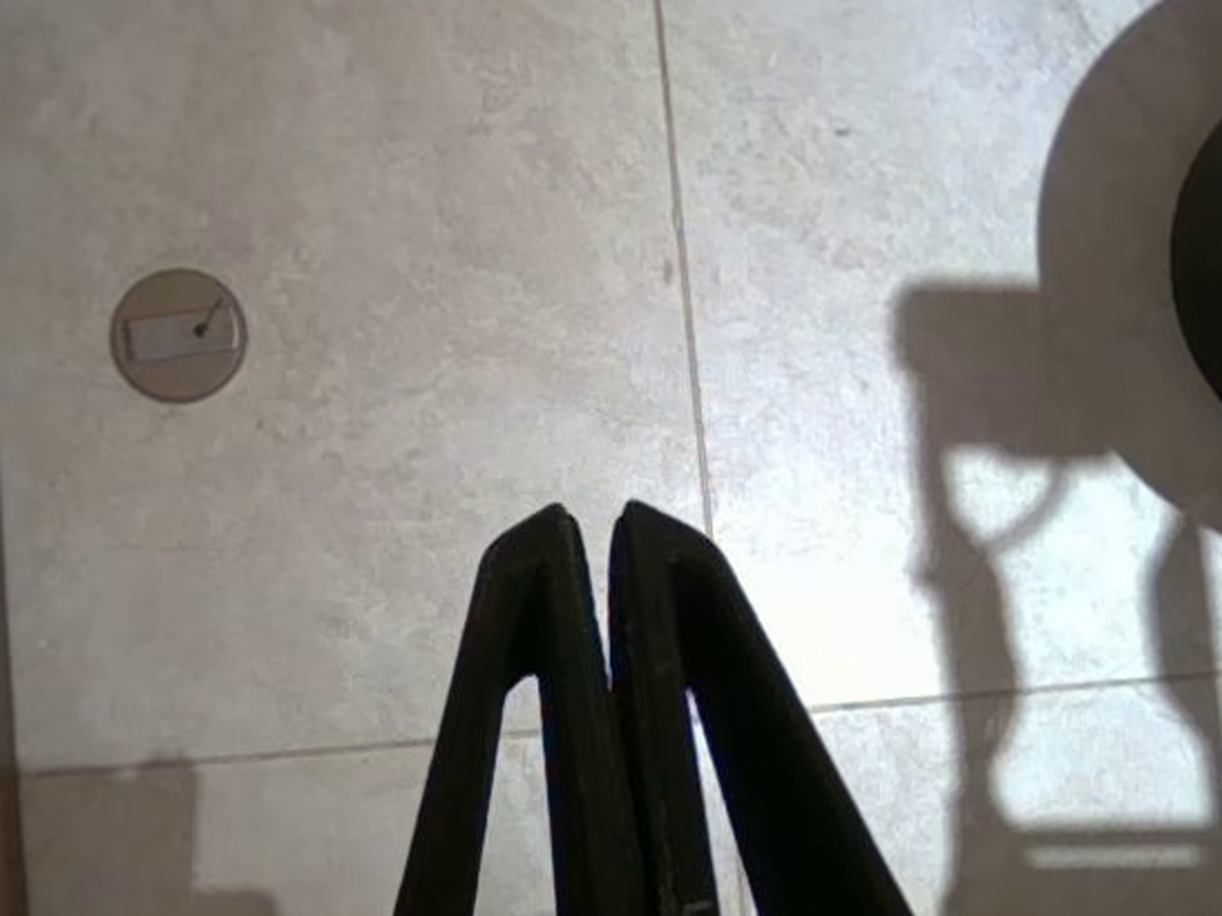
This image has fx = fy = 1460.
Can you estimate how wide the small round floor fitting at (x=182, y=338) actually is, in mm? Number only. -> 60
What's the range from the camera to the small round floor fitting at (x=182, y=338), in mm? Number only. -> 640
